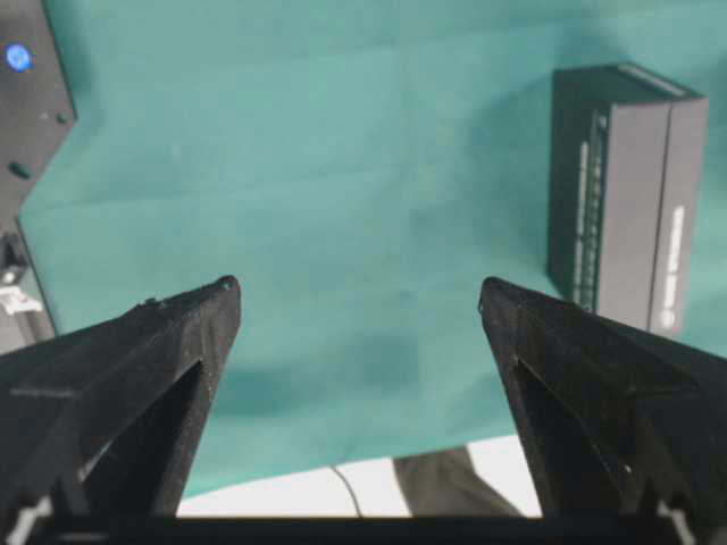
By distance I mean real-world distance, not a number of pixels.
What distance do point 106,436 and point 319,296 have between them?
38.0 centimetres

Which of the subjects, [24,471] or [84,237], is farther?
[84,237]

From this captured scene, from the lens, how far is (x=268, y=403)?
1.691 ft

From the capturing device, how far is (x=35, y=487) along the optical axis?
0.09 m

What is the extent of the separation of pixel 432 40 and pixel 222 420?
11.64 inches

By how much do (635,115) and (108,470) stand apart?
31.8 centimetres

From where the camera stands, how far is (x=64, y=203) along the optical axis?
0.43 meters

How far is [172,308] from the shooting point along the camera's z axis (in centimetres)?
14.0

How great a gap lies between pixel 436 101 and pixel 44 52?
22.0 centimetres

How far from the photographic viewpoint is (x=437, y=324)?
19.79 inches

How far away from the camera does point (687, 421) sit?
0.09 meters

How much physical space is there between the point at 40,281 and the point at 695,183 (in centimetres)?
38.6

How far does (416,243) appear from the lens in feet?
1.55

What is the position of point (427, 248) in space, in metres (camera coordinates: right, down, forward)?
(0.050, -0.012, 0.476)

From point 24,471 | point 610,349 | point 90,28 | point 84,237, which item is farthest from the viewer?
point 84,237

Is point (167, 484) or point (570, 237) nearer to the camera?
point (167, 484)

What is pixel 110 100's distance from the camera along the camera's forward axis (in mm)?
410

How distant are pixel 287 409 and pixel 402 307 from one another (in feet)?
0.37

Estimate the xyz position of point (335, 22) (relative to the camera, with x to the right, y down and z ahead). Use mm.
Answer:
(-9, -138, 406)

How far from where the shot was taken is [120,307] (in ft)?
1.53

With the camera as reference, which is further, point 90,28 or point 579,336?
point 90,28

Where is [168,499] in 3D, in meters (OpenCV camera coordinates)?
(-0.033, 0.042, 0.130)

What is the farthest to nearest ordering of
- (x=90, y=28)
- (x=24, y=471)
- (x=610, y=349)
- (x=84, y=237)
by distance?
(x=84, y=237) → (x=90, y=28) → (x=610, y=349) → (x=24, y=471)
